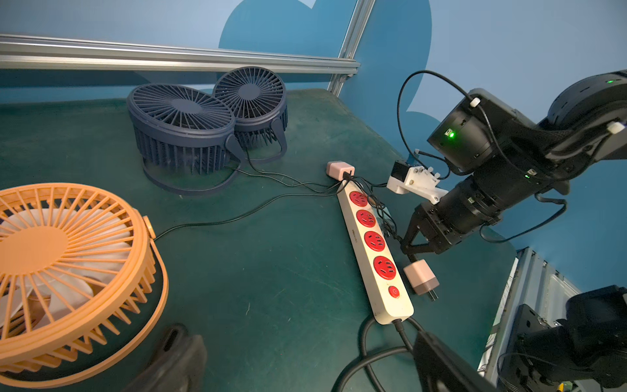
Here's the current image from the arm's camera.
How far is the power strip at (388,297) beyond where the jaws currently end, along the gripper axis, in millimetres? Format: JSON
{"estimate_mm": 149}
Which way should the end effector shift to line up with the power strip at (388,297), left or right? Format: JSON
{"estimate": "right"}
